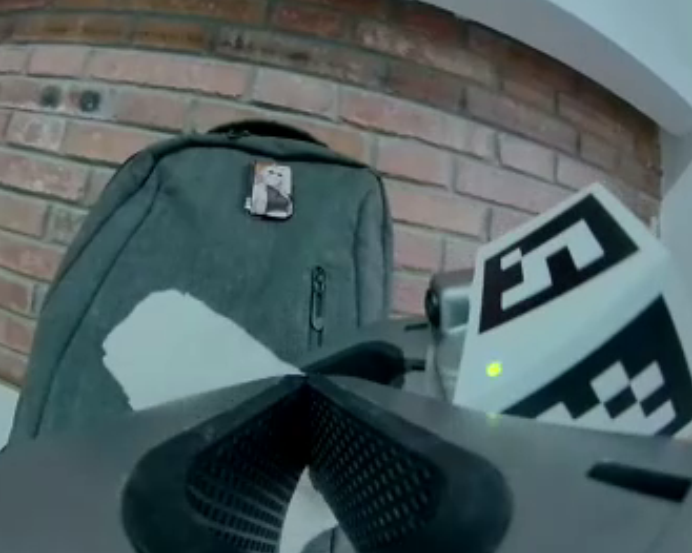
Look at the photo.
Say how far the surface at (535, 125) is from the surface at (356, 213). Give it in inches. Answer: 15.2 inches
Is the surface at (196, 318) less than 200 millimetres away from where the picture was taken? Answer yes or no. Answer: yes
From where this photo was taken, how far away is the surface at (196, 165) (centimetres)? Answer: 27.4 centimetres
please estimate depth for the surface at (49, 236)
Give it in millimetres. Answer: 315 millimetres
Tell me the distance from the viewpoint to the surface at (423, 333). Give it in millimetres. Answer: 166 millimetres
